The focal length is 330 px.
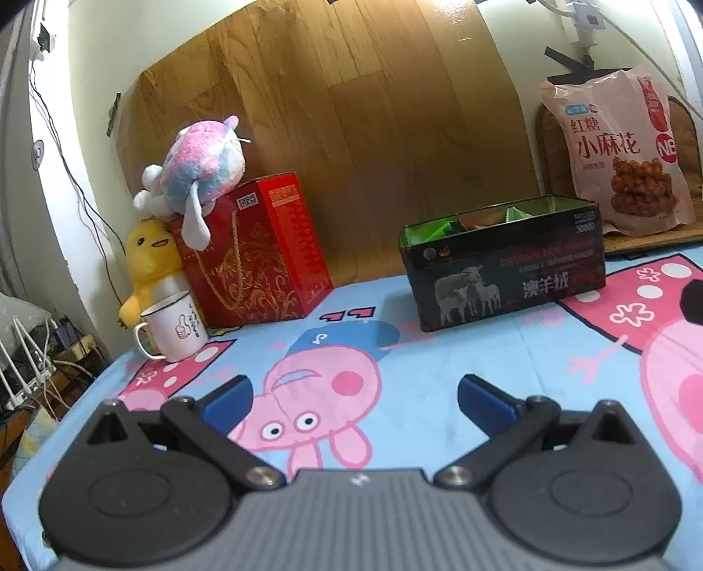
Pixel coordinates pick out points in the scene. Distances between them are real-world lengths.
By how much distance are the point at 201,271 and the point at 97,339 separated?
1.278 feet

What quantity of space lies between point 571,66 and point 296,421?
59.4 centimetres

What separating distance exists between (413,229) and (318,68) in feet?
0.97

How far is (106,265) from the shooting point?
614mm

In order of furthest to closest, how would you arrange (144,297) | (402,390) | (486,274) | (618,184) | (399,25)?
(144,297)
(399,25)
(618,184)
(486,274)
(402,390)

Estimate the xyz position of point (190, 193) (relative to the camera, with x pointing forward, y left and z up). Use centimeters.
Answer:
(37.9, 22.7, 14.4)

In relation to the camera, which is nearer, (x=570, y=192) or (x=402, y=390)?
(x=402, y=390)

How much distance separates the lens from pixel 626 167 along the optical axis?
0.956 feet

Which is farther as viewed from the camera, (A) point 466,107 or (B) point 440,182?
(B) point 440,182

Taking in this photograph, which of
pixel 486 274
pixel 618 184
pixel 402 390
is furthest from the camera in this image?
pixel 618 184

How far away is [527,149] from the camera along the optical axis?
0.40 meters

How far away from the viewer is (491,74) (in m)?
0.35

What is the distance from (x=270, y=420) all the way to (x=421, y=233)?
0.872 ft

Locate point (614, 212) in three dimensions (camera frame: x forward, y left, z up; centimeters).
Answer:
(32.8, -34.2, 12.0)

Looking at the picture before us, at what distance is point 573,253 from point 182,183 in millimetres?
467

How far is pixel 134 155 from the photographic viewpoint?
20.14 inches

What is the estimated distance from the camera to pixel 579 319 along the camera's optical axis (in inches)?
9.07

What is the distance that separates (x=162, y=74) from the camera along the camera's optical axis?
1.388 feet

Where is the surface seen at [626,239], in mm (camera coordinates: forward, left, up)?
(303, -334, 78)

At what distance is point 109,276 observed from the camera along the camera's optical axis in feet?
2.04

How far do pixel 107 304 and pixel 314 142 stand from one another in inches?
23.76

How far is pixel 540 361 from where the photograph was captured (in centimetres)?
20.7

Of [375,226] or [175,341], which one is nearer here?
[175,341]
